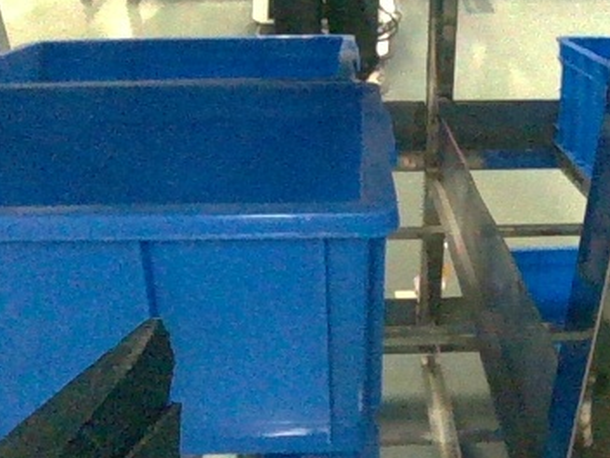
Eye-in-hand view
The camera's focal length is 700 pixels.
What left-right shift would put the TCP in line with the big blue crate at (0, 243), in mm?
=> Around 224mm left.
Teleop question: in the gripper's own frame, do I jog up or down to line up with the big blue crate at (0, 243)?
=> It's down.
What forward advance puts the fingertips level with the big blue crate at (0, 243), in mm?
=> Approximately 231mm.
